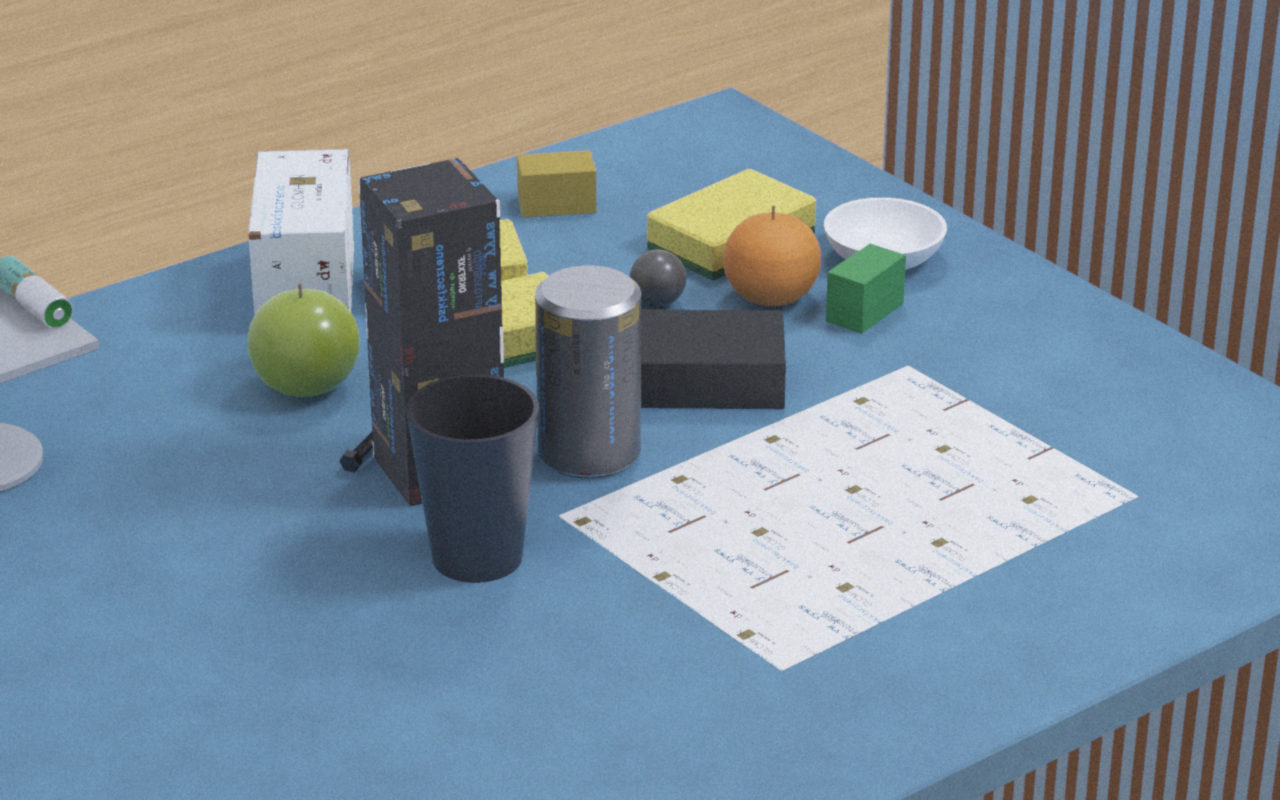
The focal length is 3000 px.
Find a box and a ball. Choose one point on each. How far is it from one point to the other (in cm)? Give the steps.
Box: at (713, 359), depth ≈ 196.2 cm
Ball: at (659, 277), depth ≈ 207.0 cm
Difference in the image plane ≈ 6.8 cm
Depth difference = 207.0 - 196.2 = 10.8 cm
Distance = √(difference in the image plane² + depth difference²) = √(6.8² + 10.8²) = 12.8 cm
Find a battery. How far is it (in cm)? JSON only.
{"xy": [34, 293], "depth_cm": 185.9}
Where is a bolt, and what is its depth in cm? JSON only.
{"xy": [356, 455], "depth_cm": 190.4}
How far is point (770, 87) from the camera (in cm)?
434.0
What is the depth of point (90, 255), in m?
3.89
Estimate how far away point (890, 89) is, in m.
2.53
